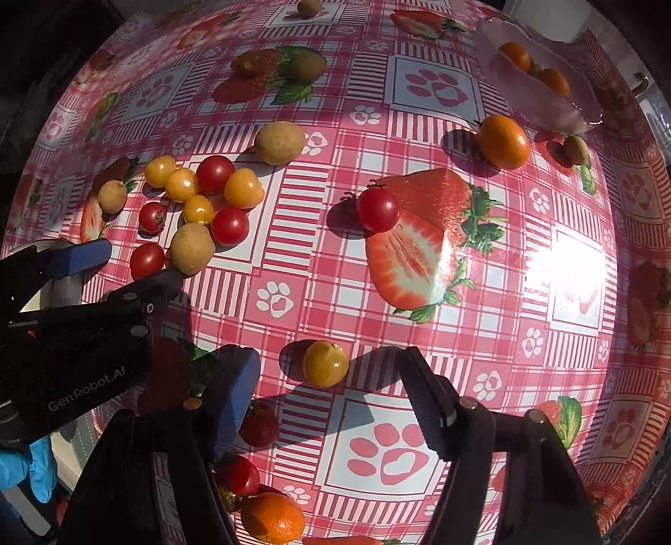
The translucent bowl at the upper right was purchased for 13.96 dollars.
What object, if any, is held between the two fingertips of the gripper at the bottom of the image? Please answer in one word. Nothing
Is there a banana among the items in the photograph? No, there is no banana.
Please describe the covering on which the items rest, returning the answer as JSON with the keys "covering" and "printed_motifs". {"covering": "red, pink and white checked tablecloth", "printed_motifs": ["strawberries", "paw prints", "stripes"]}
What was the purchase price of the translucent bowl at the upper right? 13.96 dollars
Estimate the camera's range to the yellow tomato at 326,364. 0.110 m.
